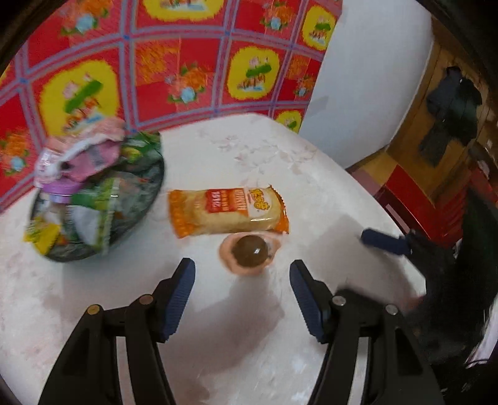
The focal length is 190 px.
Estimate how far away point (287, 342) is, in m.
0.11
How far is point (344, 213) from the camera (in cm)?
19.4
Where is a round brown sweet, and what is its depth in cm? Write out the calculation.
Location: (249, 250)
Edges: (235, 259), (266, 243)
Size in pixels = √((266 − 235)² + (259 − 243)²) = 35 px
Actual size ≈ 2.6 cm
Distance = focal length × actual size / size in pixels = 190 × 2.6 / 35 = 14.1 cm
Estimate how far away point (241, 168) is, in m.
0.22
